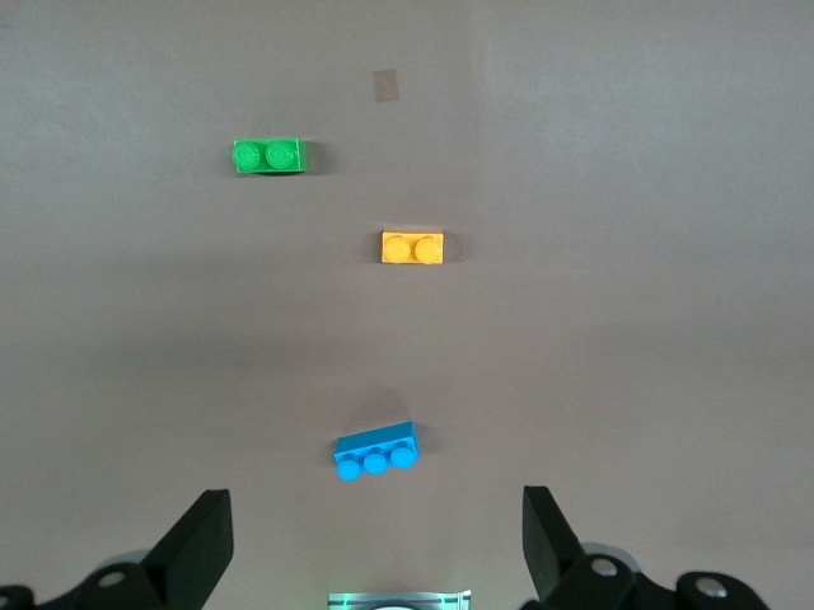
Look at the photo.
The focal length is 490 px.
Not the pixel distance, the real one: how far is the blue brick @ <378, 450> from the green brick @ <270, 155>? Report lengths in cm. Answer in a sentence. I'd say 33.9cm.
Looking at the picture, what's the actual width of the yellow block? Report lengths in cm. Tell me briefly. Probably around 3.3cm.
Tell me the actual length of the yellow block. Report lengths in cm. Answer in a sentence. It comes to about 6.3cm.
